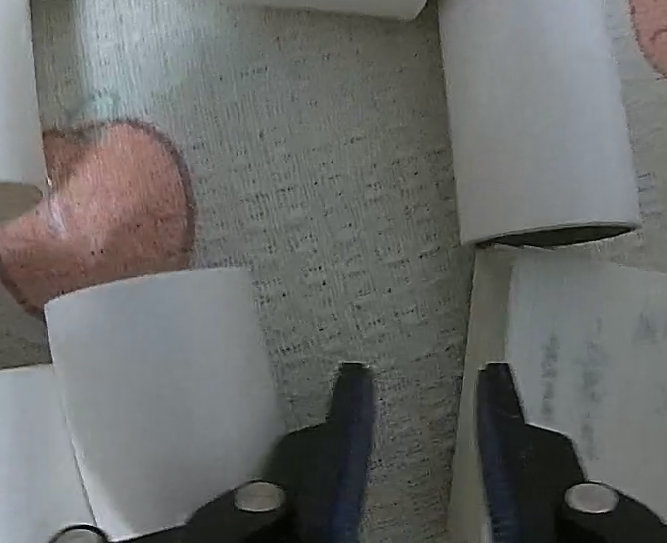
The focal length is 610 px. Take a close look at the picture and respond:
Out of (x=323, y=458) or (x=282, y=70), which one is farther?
(x=282, y=70)

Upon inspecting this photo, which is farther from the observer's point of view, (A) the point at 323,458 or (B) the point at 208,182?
(B) the point at 208,182

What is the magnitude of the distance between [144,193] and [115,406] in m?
0.064

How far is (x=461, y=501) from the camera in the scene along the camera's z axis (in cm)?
13.9

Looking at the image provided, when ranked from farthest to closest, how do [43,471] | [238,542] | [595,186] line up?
1. [595,186]
2. [43,471]
3. [238,542]

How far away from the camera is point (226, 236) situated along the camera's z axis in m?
0.149

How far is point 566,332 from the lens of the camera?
5.43 inches

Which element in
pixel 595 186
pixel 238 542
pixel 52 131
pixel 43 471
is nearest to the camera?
pixel 238 542

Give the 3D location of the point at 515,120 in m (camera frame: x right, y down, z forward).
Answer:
(0.040, -0.033, 0.127)

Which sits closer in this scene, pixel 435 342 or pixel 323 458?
pixel 323 458

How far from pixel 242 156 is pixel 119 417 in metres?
0.076

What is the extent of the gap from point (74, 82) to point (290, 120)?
60 millimetres

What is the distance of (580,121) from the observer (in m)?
0.123

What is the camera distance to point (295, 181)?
0.152 m

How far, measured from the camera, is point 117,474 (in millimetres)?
100

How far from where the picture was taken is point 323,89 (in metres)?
0.155

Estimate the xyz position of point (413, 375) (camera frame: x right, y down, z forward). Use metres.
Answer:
(0.020, 0.026, 0.151)

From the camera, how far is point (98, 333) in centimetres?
10.0

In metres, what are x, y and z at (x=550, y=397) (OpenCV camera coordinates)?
(0.051, 0.031, 0.136)

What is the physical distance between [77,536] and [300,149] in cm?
10.7

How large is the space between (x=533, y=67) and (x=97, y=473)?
124mm

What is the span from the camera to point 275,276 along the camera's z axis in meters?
0.150
